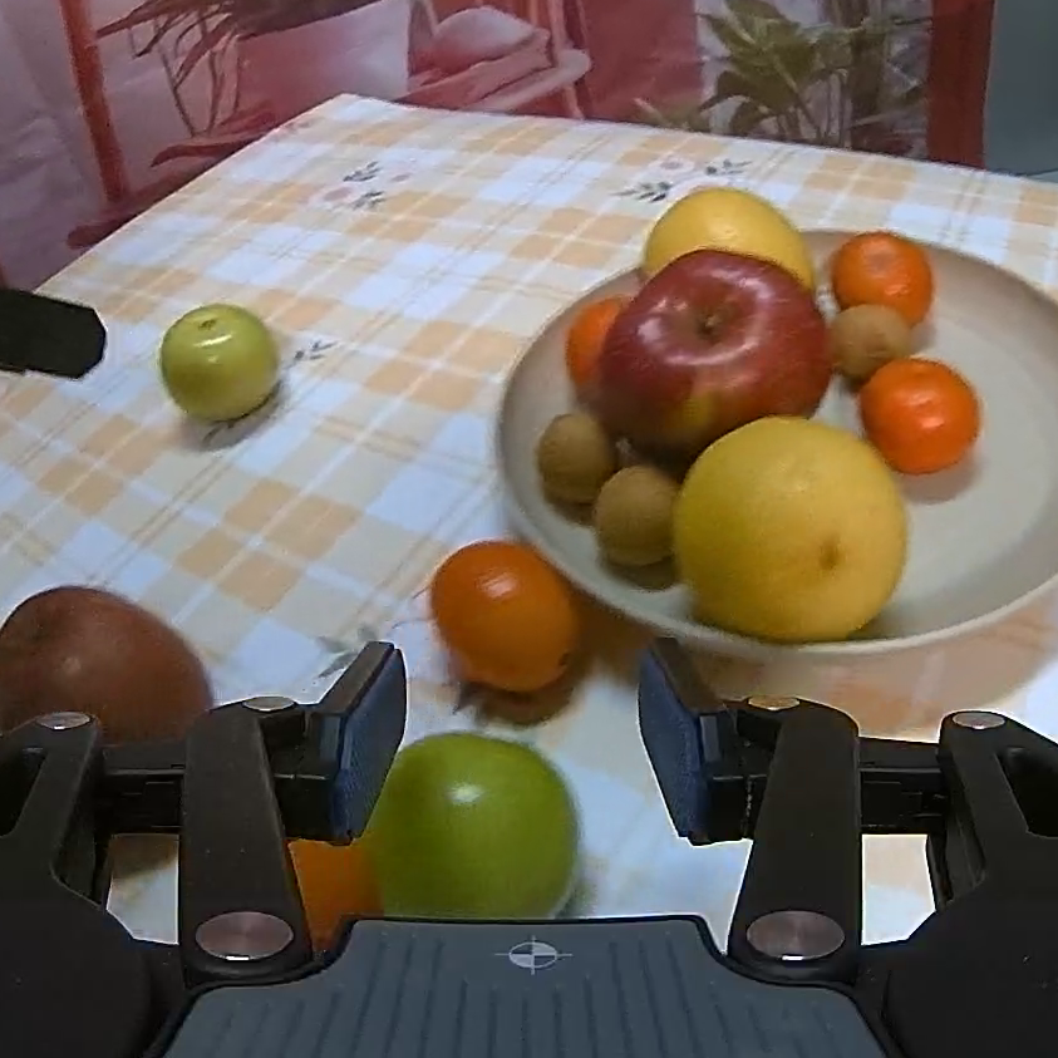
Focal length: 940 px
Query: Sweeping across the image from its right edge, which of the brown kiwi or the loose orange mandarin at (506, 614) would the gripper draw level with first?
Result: The loose orange mandarin.
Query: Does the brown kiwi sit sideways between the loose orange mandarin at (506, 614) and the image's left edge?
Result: Yes.
